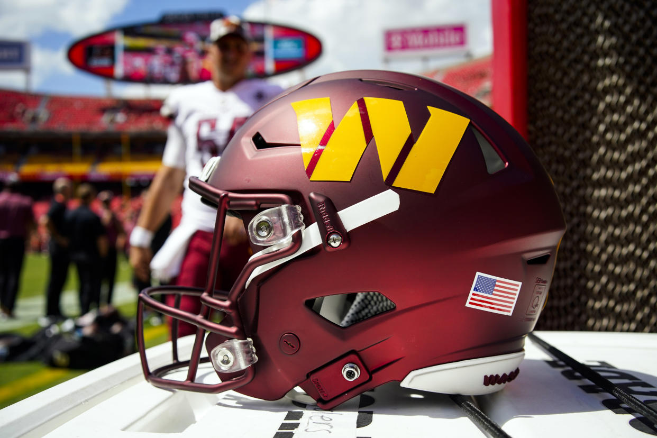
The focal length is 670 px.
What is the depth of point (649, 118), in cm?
301.1
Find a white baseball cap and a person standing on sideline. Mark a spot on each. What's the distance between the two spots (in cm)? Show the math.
White baseball cap: at (227, 28), depth ≈ 325.6 cm
Person standing on sideline: at (188, 158), depth ≈ 323.0 cm
Difference in the image plane ≈ 66.2 cm
Depth difference = 325.6 − 323.0 = 2.6 cm
Straight-line distance = √(difference in the image plane² + depth difference²) = √(66.2² + 2.6²) = 66.3 cm
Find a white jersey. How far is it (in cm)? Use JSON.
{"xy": [198, 146], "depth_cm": 317.8}
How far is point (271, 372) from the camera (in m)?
2.118
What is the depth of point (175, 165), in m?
3.301
